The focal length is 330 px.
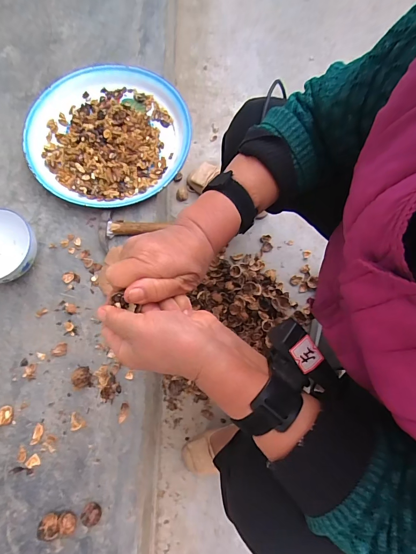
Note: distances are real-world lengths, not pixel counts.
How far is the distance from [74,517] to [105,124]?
753 millimetres

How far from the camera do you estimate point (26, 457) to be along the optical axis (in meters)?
0.571

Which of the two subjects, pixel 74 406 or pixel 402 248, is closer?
pixel 402 248

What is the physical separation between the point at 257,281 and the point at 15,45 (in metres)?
0.853

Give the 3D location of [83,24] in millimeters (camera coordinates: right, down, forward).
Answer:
(-312, -632, 820)

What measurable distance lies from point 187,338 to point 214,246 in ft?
0.401

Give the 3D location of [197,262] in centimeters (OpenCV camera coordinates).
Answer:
(-1.1, -1.4, 32.3)

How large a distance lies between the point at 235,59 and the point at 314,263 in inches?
29.20

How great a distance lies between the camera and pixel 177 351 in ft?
0.879

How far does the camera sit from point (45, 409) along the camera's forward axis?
595 millimetres

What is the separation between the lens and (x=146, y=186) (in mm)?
702

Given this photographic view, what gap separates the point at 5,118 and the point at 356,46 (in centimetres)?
116.6

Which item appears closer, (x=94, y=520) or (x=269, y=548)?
(x=269, y=548)

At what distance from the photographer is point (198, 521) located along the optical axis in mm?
712

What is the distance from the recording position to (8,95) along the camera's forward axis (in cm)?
77.4

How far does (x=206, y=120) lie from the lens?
1.004 metres

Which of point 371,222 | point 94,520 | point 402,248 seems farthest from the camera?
point 94,520

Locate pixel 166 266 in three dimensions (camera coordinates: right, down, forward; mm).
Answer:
(-38, -10, 300)

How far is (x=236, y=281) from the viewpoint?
838 mm

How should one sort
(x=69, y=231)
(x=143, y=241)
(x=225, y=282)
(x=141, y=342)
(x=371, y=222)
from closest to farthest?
(x=371, y=222) → (x=141, y=342) → (x=143, y=241) → (x=69, y=231) → (x=225, y=282)

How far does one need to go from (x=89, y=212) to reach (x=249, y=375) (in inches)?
21.50

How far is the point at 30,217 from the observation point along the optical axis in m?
0.688

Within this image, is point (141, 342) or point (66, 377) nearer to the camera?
point (141, 342)
